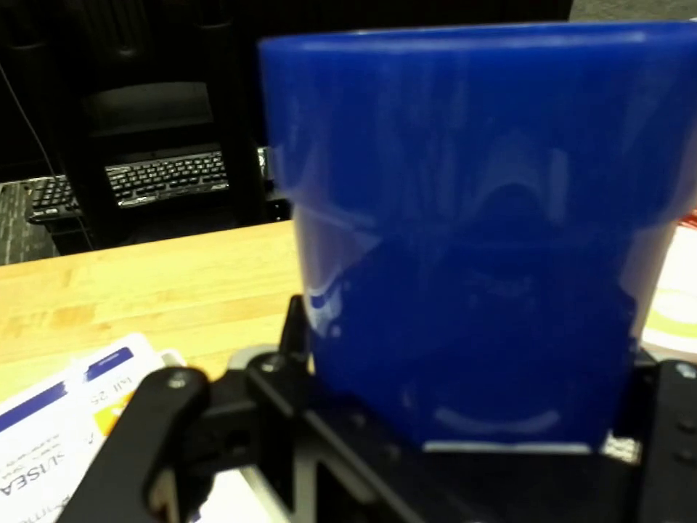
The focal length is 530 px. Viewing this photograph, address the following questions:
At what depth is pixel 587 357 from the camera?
0.10 metres

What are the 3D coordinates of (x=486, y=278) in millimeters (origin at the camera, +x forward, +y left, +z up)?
(88, -23, -3)

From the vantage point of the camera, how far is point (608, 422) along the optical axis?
11.6 cm

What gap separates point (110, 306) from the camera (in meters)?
0.46

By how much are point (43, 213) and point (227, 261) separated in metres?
0.69

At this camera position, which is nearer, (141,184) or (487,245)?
(487,245)

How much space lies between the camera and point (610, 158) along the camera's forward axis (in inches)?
2.99

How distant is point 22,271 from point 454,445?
512 millimetres

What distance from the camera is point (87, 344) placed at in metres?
0.43

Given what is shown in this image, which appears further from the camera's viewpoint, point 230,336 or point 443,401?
point 230,336

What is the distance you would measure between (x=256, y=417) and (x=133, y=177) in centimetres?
104.6

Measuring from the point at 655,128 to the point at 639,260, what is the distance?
0.03m

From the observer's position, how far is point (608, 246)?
0.279ft

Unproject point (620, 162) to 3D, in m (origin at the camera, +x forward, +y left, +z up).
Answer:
(0.076, -0.039, 0.014)

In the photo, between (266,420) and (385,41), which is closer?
(385,41)

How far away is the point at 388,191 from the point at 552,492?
0.06 m

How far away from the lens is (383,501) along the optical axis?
76 millimetres

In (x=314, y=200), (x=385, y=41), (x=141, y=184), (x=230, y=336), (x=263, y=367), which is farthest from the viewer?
(x=141, y=184)

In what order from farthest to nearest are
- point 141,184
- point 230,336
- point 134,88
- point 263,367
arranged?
point 141,184
point 134,88
point 230,336
point 263,367

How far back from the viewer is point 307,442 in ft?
0.30

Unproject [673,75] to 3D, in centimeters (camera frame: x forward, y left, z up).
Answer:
(7.1, -4.3, 2.5)

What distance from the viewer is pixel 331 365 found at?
11.4cm
